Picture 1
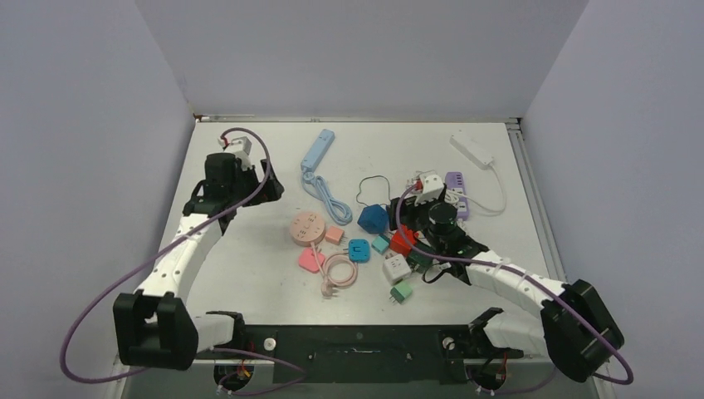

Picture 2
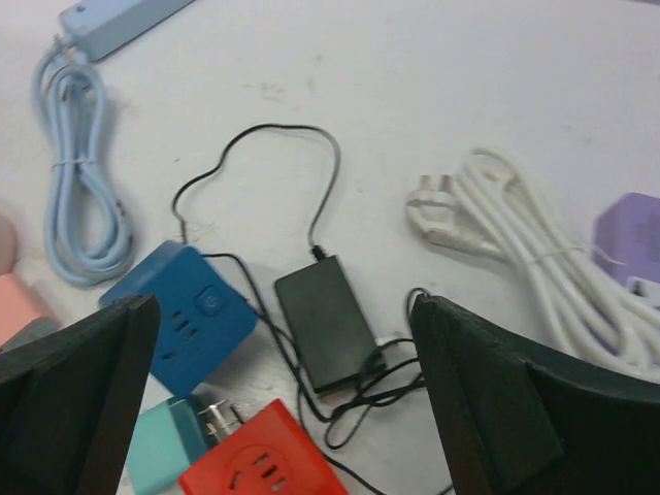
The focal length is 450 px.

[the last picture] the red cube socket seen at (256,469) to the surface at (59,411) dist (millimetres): 135
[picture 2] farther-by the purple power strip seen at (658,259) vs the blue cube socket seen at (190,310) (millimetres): 61
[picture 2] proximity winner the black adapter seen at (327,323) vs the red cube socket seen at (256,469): red cube socket
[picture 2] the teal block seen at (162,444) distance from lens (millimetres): 231
